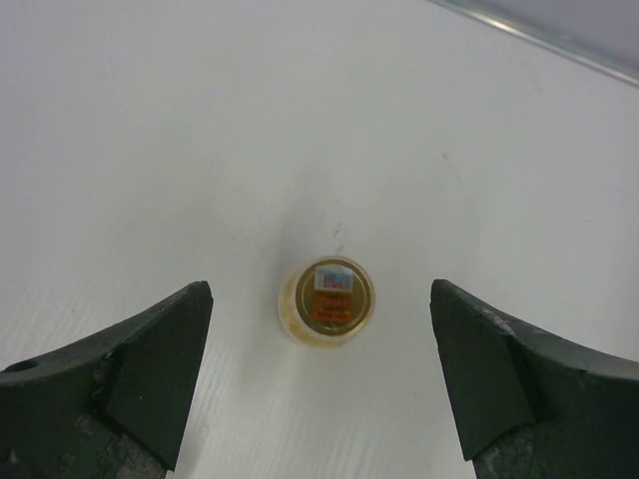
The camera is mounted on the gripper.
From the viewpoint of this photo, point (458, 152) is 32.2 centimeters away.
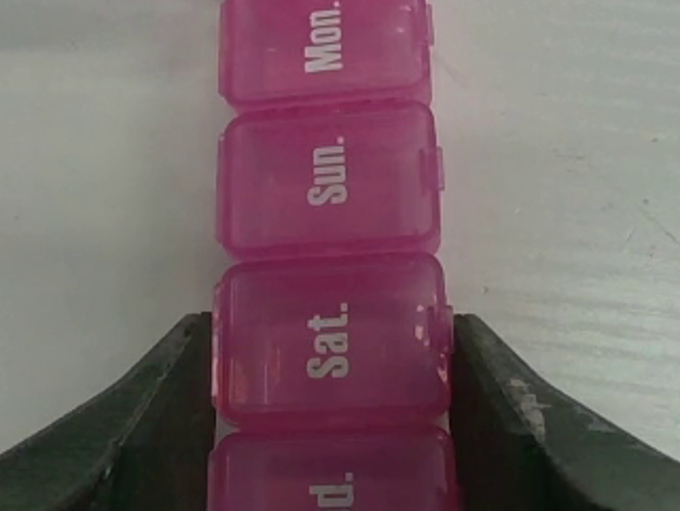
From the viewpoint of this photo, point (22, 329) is 16.9 centimeters away.
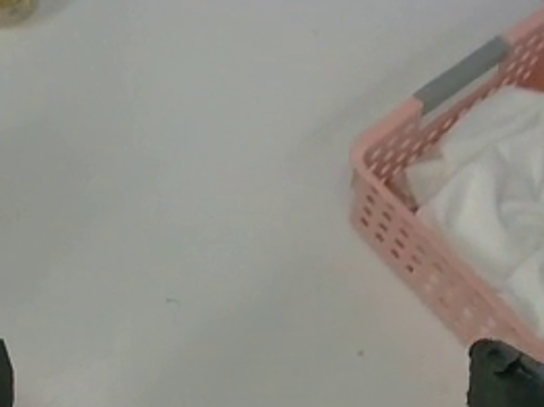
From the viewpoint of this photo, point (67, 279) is 52.7 centimeters away.
